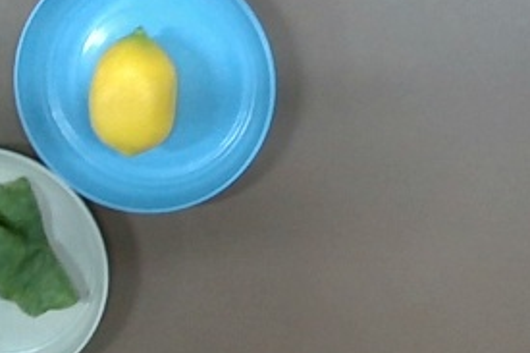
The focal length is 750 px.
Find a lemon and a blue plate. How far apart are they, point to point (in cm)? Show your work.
Lemon: at (133, 97), depth ≈ 52.1 cm
Blue plate: at (224, 49), depth ≈ 57.2 cm
Gap in the image plane ≈ 6.6 cm
Depth gap = 57.2 − 52.1 = 5.1 cm
Distance = √(gap in the image plane² + depth gap²) = √(6.6² + 5.1²) = 8.3 cm
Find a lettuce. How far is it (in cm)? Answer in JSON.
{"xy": [10, 247], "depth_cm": 57.5}
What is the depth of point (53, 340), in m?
0.590
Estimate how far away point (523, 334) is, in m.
0.606
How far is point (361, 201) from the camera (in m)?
0.594
